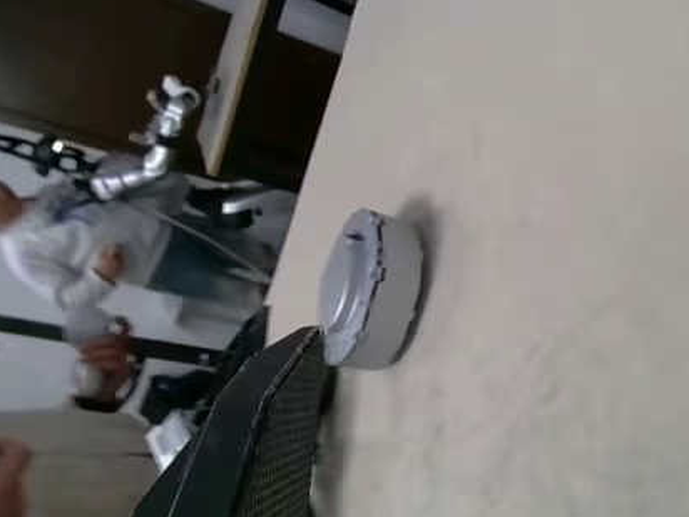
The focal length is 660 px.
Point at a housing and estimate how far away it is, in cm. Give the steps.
Position in the image: (365, 288)
Edges: (354, 367), (385, 214)
Size in pixels = √((385 − 354)² + (367 − 214)²) = 156 px
Physical size ≈ 8.3 cm
Distance from the camera = focal length × physical size ÷ size in pixels = 660 × 8.3 ÷ 156 = 35.1 cm
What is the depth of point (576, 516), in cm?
20.3
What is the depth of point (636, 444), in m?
0.186
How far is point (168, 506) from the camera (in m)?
0.068
